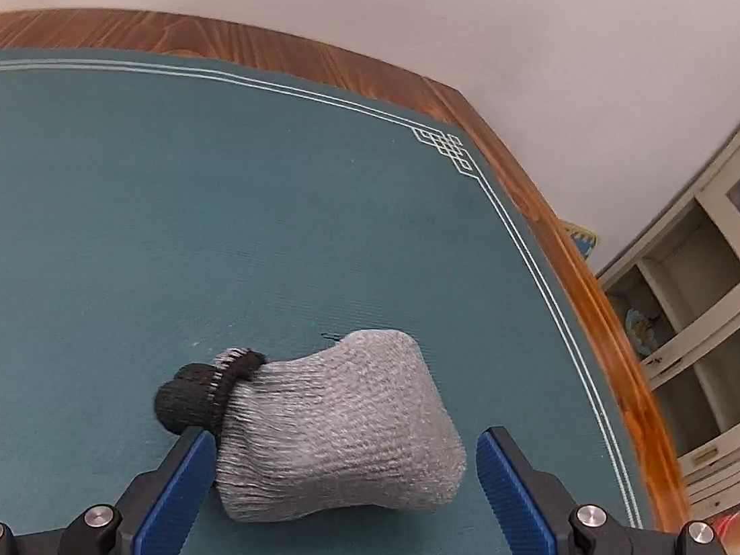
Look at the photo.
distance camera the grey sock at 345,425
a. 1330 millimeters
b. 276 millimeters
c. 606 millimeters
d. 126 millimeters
d
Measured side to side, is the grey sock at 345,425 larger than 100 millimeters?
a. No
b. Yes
a
